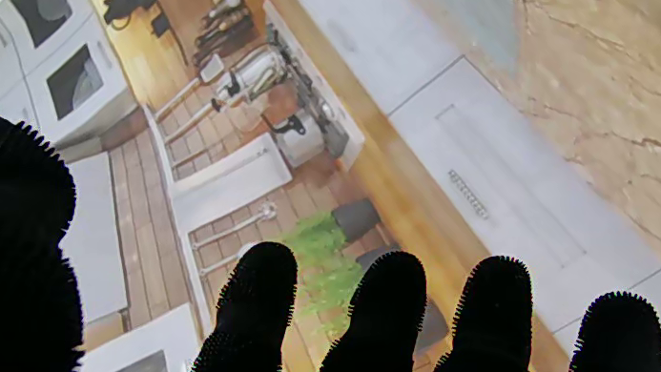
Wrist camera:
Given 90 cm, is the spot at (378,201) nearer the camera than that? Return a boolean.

true

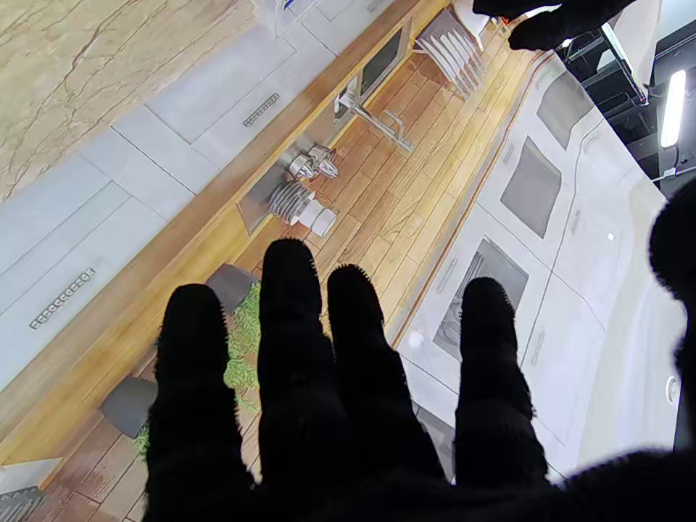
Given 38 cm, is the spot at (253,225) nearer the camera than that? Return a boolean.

false

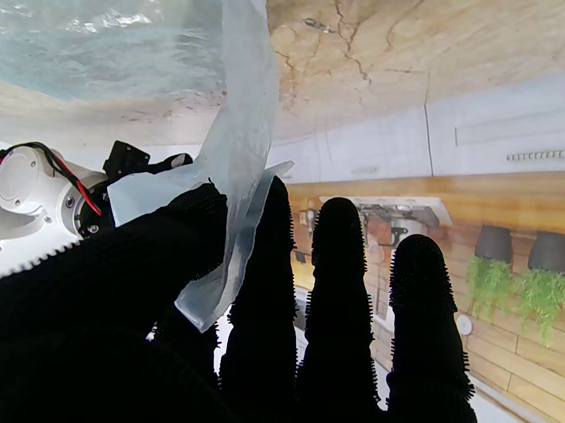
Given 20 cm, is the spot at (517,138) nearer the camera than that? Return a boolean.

false

